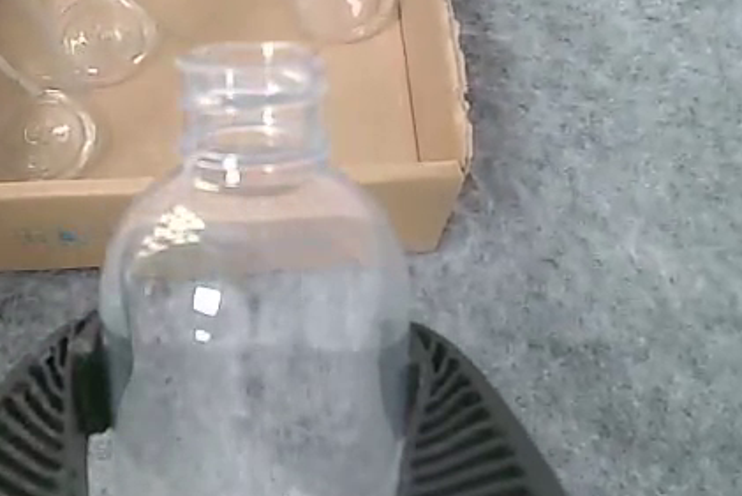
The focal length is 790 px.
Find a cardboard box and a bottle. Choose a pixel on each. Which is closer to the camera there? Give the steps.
Cardboard box: at (397, 85), depth ≈ 27.3 cm
Bottle: at (252, 302), depth ≈ 11.4 cm
Compare the depths: 11.4 < 27.3
Closer: bottle
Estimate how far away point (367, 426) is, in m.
0.12
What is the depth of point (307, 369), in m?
0.12
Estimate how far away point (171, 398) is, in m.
0.12
